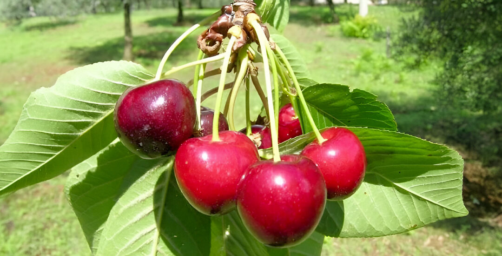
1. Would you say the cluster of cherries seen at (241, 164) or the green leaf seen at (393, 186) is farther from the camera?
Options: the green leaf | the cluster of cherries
the green leaf
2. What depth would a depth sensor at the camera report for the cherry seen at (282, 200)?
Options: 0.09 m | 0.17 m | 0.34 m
0.17 m
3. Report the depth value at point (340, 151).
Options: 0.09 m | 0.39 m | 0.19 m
0.19 m
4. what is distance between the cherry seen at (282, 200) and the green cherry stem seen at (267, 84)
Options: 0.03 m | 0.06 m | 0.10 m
0.03 m
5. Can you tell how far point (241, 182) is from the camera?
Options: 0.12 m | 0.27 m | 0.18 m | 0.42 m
0.18 m
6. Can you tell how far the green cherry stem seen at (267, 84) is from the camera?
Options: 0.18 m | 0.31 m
0.18 m
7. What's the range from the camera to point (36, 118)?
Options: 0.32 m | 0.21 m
0.21 m
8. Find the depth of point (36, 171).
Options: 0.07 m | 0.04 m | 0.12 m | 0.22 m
0.22 m
